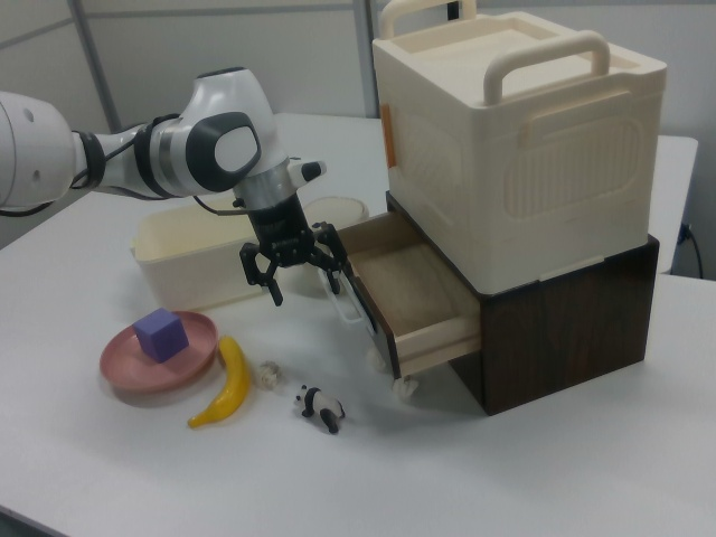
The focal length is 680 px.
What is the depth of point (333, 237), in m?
0.959
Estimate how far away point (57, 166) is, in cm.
62.5
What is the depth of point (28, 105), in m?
0.614
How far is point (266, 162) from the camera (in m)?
0.880
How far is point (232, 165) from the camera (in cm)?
80.7
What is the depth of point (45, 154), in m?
0.612
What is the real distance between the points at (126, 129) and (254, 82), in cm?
17.3
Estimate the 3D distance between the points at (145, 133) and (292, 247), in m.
0.250
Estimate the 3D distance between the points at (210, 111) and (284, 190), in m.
0.148
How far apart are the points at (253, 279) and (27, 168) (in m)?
0.433
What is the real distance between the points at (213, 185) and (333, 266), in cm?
24.0
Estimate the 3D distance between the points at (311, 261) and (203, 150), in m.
0.248
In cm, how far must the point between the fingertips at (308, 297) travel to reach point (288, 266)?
6.1
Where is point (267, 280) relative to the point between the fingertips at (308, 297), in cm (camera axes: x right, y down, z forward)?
-5.7, -2.5, -2.2
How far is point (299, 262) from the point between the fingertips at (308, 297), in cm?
6.7
